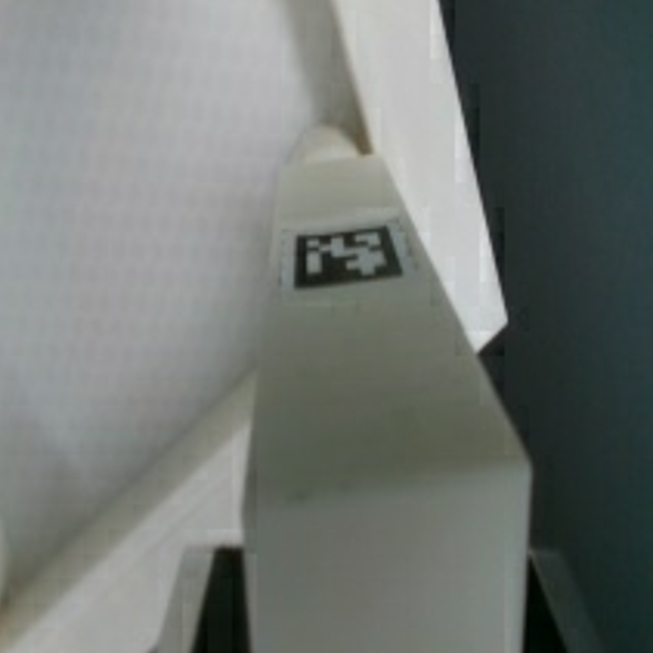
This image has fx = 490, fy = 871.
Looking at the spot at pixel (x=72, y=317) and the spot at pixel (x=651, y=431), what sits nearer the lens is the spot at pixel (x=72, y=317).
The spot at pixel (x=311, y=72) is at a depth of 17 cm.
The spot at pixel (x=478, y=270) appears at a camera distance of 17 cm.
